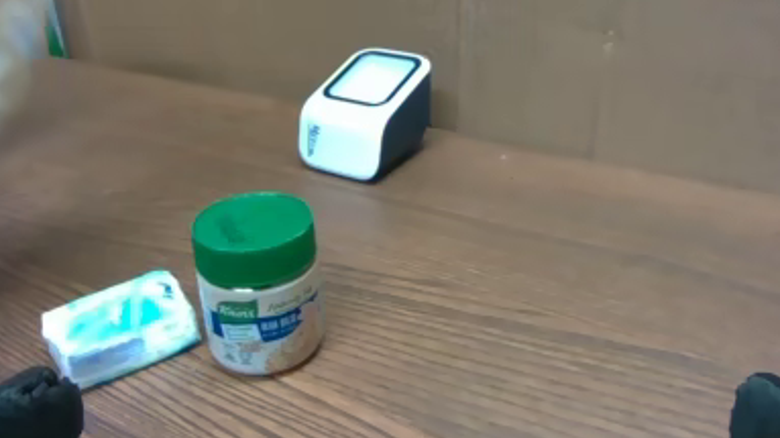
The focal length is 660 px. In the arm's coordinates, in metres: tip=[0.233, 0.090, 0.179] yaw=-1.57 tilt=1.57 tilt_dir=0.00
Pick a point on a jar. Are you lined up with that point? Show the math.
Jar: pixel (253, 229)
Going straight down, the gripper lands: below the picture
Gap right in the picture ~ -0.089 m
Gap up in the picture ~ 0.235 m
Picture right, in the arm's axes = (cos(yaw), sin(yaw)) = (cos(-1.57), sin(-1.57)) = (0.001, -1.000)
Picture up, in the arm's axes = (-sin(yaw), cos(yaw)) = (1.000, 0.001)
Move = gap right * picture right + gap up * picture up = -0.089 * (0.001, -1.000) + 0.235 * (1.000, 0.001) = (0.235, 0.089) m
Target = tip + move = (0.233, 0.090) + (0.235, 0.089) = (0.468, 0.179) m
Distance to move = sqrt(0.235**2 + 0.089**2) = 0.251 m
Lined up (within 0.02 m)? 0.251 >= 0.02, so no
